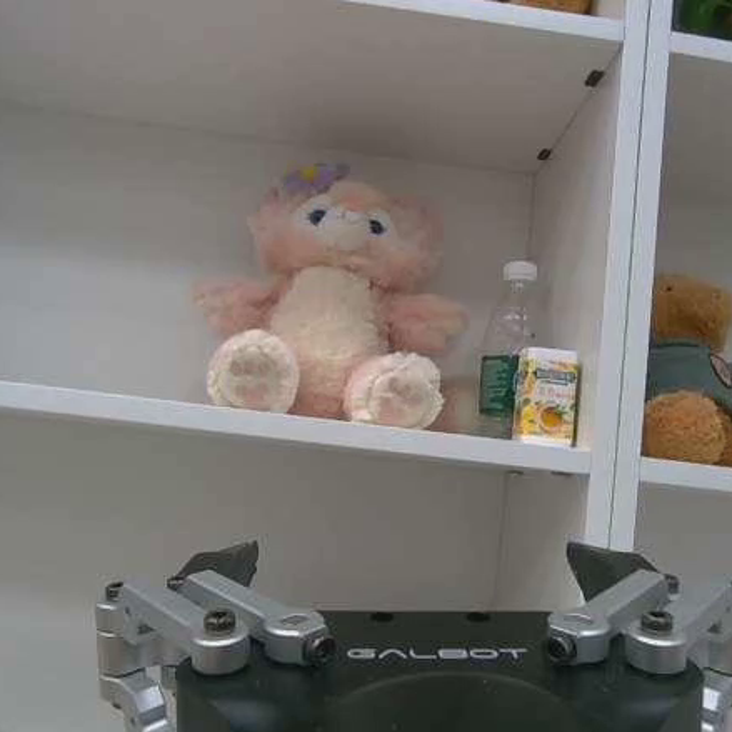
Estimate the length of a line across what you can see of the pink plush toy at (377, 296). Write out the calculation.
Real size ~ 19.9 cm
Edges: (244, 281), (459, 306)
Size in pixels = sqrt((459 - 244)**2 + (306 - 281)**2) = 216 px
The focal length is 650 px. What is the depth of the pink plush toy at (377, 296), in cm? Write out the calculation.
Depth = focal length * real size / size in pixels = 650 * 19.9 / 216 = 59.9 cm
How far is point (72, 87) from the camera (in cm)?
66.3
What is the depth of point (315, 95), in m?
0.634
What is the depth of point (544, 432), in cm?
51.2
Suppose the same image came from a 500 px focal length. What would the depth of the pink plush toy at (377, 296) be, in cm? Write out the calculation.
Depth = focal length * real size / size in pixels = 500 * 19.9 / 216 = 46.1 cm
